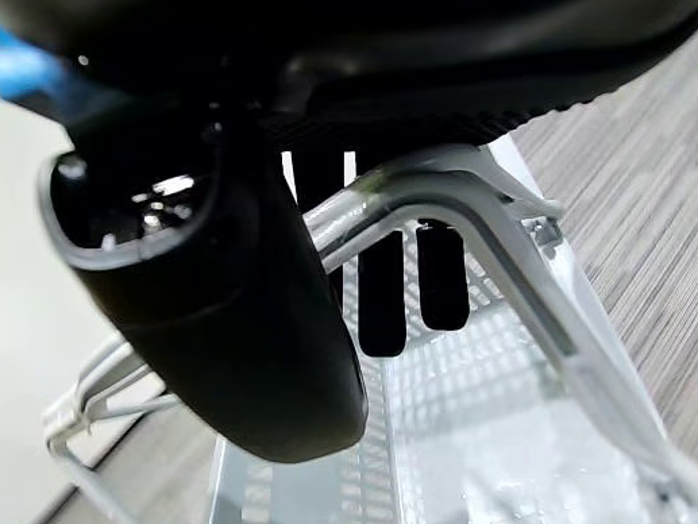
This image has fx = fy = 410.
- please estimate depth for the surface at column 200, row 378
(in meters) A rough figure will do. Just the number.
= 0.06
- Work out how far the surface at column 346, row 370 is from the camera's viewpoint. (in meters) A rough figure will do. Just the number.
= 0.07
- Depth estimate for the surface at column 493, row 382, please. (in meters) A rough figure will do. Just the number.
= 0.39
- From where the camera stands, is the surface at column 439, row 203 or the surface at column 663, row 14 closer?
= surface at column 663, row 14
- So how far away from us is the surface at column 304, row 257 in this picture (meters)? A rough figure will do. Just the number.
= 0.06
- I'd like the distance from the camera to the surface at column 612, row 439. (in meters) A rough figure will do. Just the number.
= 0.09
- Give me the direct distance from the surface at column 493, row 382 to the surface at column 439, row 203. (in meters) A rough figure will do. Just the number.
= 0.36
